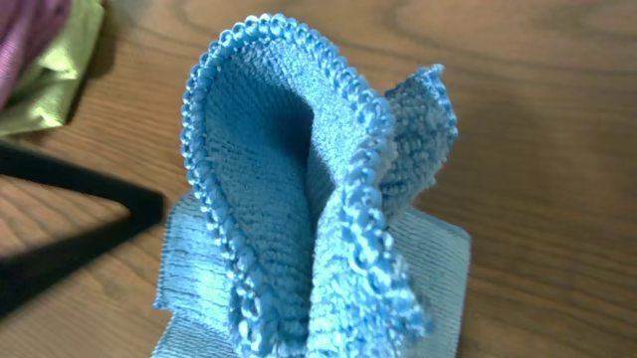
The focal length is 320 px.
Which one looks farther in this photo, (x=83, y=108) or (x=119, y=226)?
(x=83, y=108)

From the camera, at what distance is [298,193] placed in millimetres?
116

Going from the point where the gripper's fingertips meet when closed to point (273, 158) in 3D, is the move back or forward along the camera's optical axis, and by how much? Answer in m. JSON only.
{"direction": "forward", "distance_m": 0.027}

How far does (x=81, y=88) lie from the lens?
304mm

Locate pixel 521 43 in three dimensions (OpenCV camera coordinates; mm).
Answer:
(125, -82, 195)

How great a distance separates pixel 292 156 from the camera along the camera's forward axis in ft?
0.414

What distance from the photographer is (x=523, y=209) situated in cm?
16.4

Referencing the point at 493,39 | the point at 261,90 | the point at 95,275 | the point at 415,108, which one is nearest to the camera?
the point at 415,108

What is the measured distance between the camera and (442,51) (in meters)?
0.208

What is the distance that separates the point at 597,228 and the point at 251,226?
6.42 inches

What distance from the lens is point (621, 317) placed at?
139 mm

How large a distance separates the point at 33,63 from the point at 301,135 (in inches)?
10.92

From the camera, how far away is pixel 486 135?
0.182m

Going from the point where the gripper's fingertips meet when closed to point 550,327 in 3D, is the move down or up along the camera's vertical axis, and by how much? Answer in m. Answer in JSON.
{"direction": "down", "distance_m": 0.033}

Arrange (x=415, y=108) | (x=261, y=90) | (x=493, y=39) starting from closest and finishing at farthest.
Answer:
(x=415, y=108), (x=261, y=90), (x=493, y=39)

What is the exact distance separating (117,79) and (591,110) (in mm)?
355

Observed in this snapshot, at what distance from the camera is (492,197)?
0.170m

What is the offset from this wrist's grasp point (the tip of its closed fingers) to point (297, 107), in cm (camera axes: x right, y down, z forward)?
(-0.7, -6.1, 2.6)

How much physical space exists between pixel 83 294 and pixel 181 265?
0.110 meters

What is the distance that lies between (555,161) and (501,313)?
83 millimetres

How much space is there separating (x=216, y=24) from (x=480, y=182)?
246mm

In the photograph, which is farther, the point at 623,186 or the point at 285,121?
the point at 623,186

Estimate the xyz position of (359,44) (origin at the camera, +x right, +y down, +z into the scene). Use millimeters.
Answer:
(31, -95, 228)

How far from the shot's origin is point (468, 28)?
0.684 ft

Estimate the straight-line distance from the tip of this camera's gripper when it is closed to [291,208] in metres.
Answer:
0.030

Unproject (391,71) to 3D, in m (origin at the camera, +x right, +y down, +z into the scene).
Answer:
(0.050, -0.071, 0.214)

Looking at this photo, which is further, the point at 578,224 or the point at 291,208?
the point at 578,224
